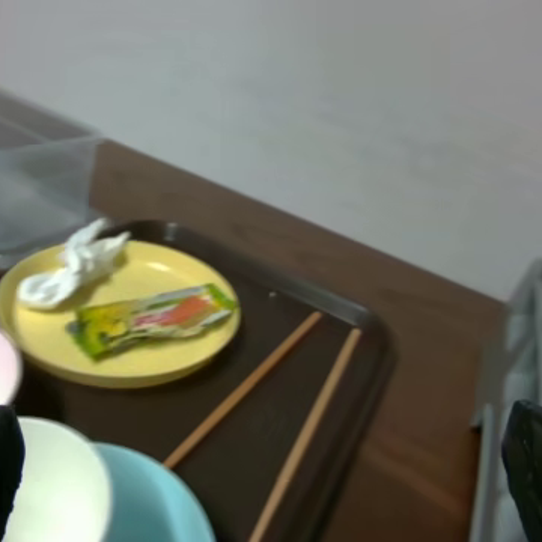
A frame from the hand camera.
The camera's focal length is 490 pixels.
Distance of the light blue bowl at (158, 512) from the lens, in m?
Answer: 0.22 m.
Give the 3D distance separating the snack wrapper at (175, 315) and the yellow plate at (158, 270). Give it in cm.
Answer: 7 cm.
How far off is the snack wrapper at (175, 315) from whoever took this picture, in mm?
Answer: 397 mm.
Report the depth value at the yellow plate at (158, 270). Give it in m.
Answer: 0.46 m.
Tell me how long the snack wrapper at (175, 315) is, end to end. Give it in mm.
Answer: 130 mm.
